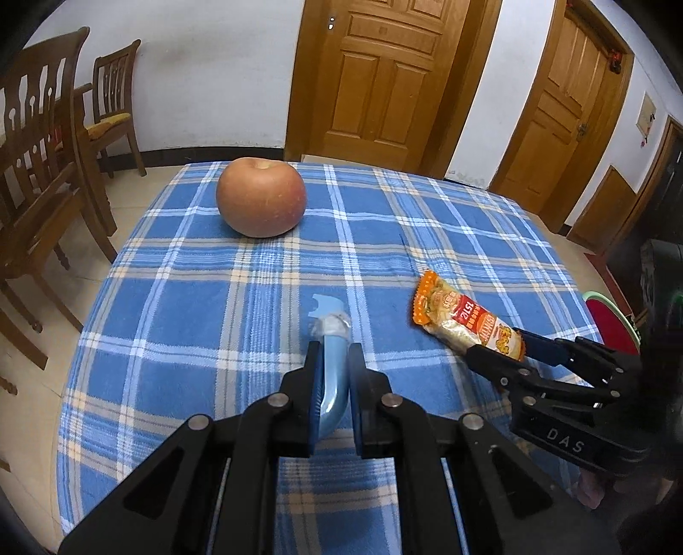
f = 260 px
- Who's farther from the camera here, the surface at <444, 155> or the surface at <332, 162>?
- the surface at <332, 162>
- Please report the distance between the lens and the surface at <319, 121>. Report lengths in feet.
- 4.6 ft
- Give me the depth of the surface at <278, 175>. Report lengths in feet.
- 0.6 ft
